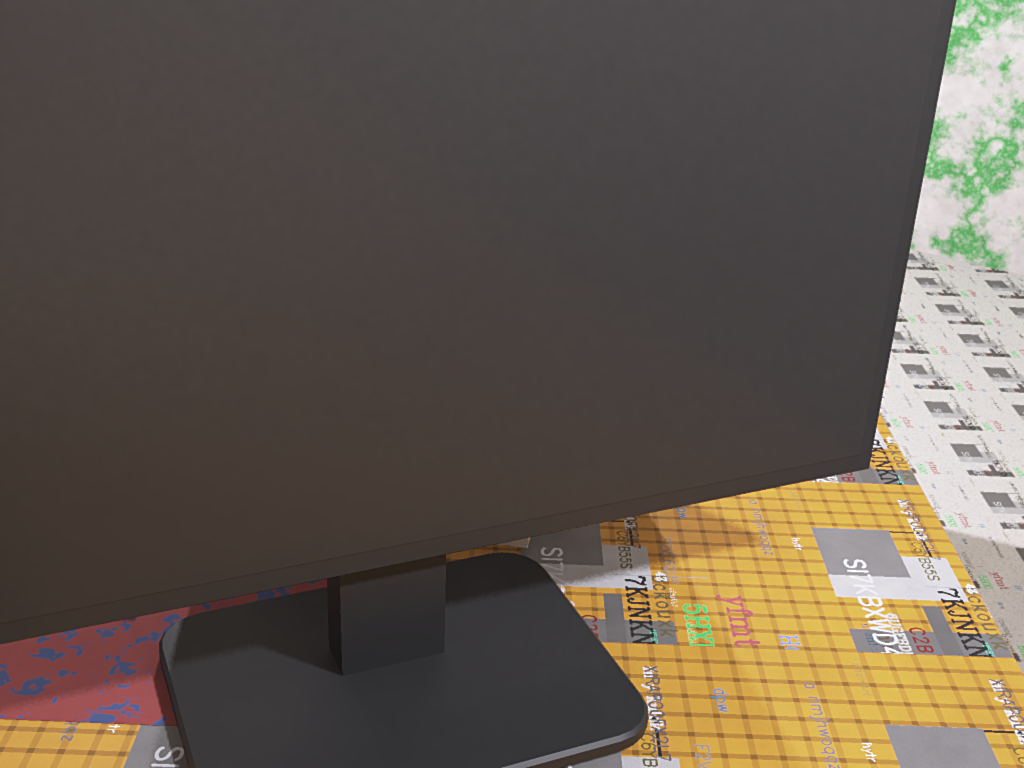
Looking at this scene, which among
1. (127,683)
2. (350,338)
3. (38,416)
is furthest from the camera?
(127,683)

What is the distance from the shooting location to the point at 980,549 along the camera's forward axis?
2349 millimetres

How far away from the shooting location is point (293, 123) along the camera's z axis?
1.626 feet

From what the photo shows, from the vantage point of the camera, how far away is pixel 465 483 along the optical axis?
0.603 metres

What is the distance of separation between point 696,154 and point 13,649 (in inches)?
17.04

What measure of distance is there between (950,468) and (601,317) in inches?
87.49

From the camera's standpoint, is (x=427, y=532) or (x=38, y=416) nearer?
(x=38, y=416)

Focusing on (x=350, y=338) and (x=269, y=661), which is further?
(x=269, y=661)

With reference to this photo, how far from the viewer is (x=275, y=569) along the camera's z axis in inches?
22.87

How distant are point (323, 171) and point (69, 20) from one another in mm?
111

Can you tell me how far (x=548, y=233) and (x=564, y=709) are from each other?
235 millimetres

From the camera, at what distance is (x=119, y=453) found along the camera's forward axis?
525mm

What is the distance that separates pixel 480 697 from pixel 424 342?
0.615 ft

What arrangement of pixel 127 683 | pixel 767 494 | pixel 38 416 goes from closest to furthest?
pixel 38 416 < pixel 127 683 < pixel 767 494

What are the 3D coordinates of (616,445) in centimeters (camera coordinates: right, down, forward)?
(5.2, 3.1, 63.0)

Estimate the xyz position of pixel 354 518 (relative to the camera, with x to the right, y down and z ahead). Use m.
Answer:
(-0.074, 0.063, 0.586)

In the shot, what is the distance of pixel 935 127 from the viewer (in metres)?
3.698

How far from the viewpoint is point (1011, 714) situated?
644 mm

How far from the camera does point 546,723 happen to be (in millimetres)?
609

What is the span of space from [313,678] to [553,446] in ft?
0.556

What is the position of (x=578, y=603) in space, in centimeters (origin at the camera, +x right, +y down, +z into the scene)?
(3.8, 12.5, 71.6)

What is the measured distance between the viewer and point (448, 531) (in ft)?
2.004
